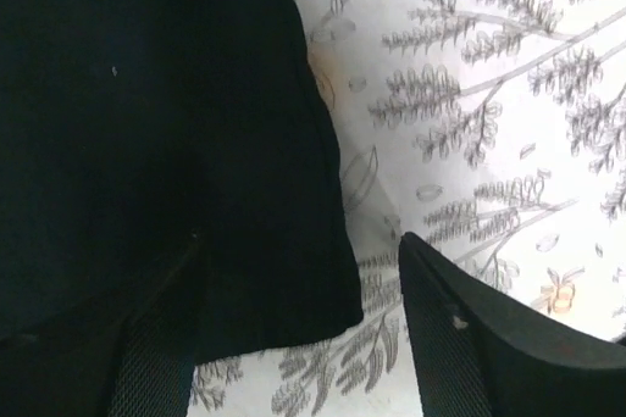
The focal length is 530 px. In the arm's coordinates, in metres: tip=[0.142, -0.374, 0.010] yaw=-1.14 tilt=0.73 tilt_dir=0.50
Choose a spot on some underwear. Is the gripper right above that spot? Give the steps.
Underwear: at (270, 245)
Where the gripper would land: (307, 240)
Offset right in the picture ≈ -0.011 m
Offset up in the picture ≈ -0.002 m
Picture right, in the arm's axes = (cos(yaw), sin(yaw)) = (cos(-1.14), sin(-1.14)) = (0.418, -0.909)
Picture up, in the arm's axes = (-sin(yaw), cos(yaw)) = (0.909, 0.418)
Move = offset right * picture right + offset up * picture up = -0.011 * (0.418, -0.909) + (-0.002) * (0.909, 0.418) = (-0.006, 0.009) m
Goal = tip + move = (0.142, -0.374) + (-0.006, 0.009) = (0.136, -0.365) m
Length of the move = sqrt((-0.006)^2 + 0.009^2) = 0.011 m
Lined up (within 0.02 m)? 0.011 < 0.02, so yes
